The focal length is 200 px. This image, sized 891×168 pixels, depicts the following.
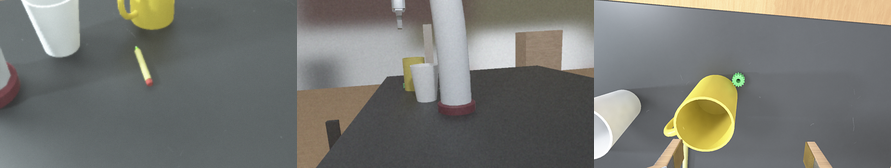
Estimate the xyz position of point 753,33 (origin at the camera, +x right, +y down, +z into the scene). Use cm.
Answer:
(1.7, -8.0, 31.8)

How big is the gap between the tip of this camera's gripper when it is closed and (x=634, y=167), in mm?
354

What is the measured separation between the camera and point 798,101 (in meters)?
0.350

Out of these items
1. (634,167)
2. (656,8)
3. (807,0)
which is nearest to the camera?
(656,8)

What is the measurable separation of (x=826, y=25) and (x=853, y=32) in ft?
0.147

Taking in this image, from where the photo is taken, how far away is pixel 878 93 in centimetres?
34.4

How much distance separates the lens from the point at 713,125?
1.034 feet

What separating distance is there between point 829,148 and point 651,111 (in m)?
0.337

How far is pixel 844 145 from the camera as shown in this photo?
1.226ft

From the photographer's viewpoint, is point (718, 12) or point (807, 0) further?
point (807, 0)

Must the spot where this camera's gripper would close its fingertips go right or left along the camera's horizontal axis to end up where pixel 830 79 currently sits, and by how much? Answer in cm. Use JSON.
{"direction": "right", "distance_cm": 15.0}

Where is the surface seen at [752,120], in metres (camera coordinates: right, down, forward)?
(0.018, 0.066, 0.361)

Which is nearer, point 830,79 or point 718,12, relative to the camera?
point 718,12

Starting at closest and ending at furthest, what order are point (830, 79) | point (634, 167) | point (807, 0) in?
point (830, 79), point (634, 167), point (807, 0)

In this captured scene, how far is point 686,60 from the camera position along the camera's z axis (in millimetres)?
331

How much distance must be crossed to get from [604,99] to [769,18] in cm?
27.3

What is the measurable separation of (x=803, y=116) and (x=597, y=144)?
0.332 m

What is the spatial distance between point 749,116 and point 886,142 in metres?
0.261

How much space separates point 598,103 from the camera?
27.0cm

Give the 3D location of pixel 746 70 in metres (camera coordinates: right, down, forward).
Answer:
(0.006, -0.023, 0.335)

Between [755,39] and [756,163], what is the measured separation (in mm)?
235

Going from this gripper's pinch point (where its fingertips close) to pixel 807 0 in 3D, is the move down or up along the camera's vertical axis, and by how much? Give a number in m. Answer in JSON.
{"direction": "up", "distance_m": 0.465}

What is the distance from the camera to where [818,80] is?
33.8 centimetres

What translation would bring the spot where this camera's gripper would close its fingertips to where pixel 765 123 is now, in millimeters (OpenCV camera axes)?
(41, 27, 225)

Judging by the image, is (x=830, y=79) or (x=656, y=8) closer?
(x=656, y=8)

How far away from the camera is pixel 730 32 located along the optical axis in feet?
1.043

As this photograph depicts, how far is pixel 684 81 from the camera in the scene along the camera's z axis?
13.45 inches
